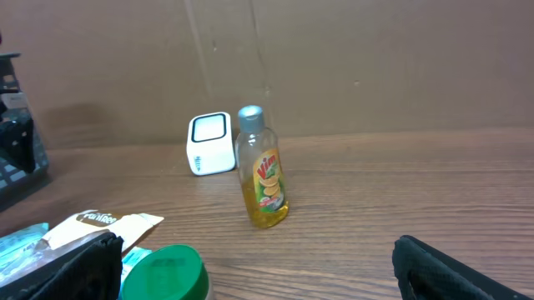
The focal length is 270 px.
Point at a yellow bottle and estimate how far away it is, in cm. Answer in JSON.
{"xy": [256, 144], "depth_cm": 33.1}
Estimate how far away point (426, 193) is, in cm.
38.2
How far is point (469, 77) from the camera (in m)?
0.497
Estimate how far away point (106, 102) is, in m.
0.733
